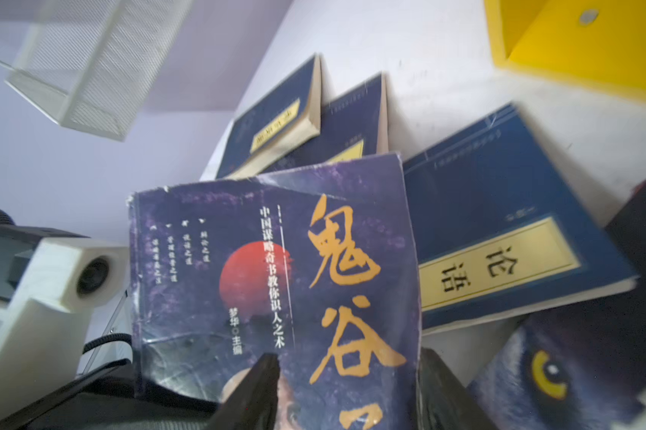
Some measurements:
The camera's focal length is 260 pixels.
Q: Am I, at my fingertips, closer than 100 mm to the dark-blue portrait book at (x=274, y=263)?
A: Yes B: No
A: A
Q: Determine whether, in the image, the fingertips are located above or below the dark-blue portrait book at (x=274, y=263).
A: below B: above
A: A
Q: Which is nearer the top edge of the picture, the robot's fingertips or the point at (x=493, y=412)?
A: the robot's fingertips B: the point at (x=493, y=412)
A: A
